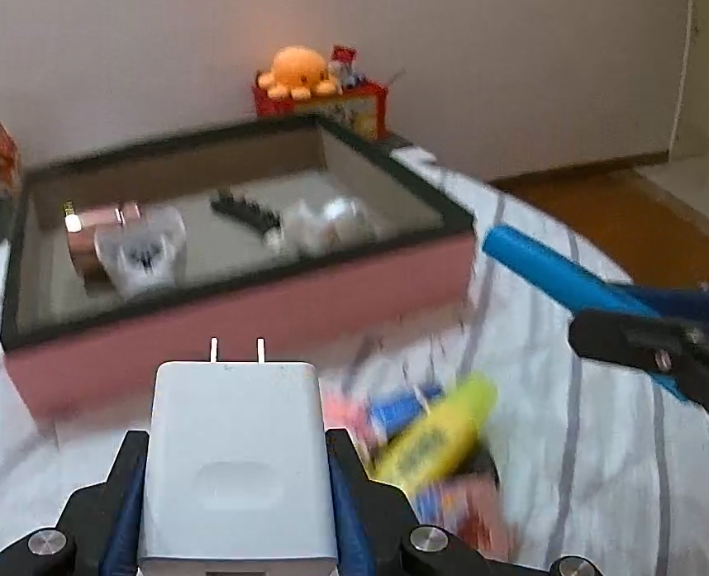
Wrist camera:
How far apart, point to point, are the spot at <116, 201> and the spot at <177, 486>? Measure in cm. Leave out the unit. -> 38.0
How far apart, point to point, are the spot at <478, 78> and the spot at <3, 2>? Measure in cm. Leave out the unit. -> 156.7
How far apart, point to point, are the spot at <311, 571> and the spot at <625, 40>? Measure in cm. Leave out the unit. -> 277.8
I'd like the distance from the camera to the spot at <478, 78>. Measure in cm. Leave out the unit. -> 176.3
